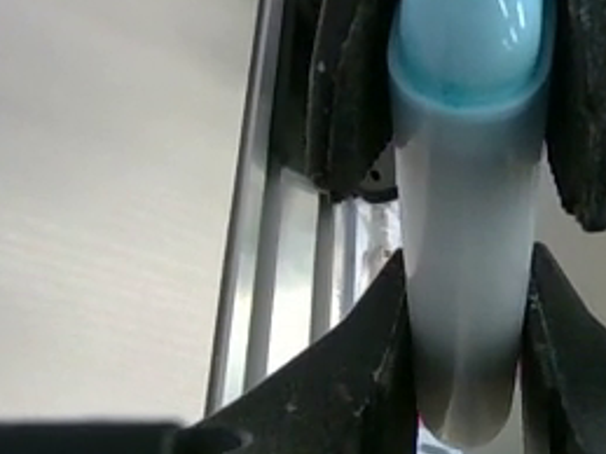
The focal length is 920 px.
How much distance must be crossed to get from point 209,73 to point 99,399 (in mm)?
160

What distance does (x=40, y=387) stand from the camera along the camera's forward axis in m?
0.33

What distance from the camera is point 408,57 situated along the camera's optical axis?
0.07 meters

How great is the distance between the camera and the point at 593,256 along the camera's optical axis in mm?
568

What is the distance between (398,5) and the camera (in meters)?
0.08

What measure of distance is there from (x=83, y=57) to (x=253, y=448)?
340 millimetres

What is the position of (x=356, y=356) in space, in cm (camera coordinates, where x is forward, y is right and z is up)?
(10.1, 0.6, -1.4)

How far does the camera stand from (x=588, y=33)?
0.07 meters

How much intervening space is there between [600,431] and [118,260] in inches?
12.06

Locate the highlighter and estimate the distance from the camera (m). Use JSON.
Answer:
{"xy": [466, 5], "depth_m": 0.069}

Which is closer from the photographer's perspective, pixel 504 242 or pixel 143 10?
pixel 504 242

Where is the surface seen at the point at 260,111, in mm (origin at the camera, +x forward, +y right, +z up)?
(442, -19, 55)

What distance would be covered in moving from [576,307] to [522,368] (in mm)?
18

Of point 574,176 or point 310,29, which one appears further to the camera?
point 310,29

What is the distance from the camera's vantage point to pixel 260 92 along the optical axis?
446 mm

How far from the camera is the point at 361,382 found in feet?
0.31

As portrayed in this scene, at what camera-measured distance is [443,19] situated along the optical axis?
70 millimetres

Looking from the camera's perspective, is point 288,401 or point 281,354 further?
point 281,354
